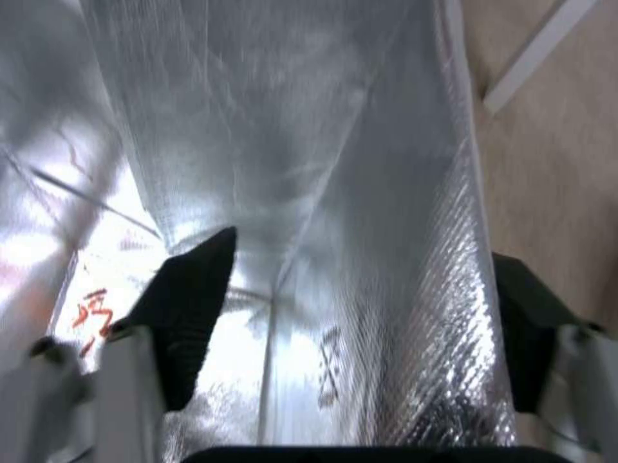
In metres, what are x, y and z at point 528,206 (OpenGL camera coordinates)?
(0.345, 0.034, -0.495)

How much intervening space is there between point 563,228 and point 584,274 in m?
0.059

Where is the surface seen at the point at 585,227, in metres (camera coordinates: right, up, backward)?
(0.452, 0.008, -0.513)

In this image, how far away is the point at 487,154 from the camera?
515mm

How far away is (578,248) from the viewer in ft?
1.606

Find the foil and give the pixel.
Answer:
[309, 160]

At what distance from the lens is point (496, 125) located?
0.549 metres

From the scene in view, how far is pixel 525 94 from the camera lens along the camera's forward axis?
1.993ft

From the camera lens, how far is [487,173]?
0.494 meters

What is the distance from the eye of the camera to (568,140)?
597 mm

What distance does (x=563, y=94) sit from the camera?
2.119ft

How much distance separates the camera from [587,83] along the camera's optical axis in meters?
0.688
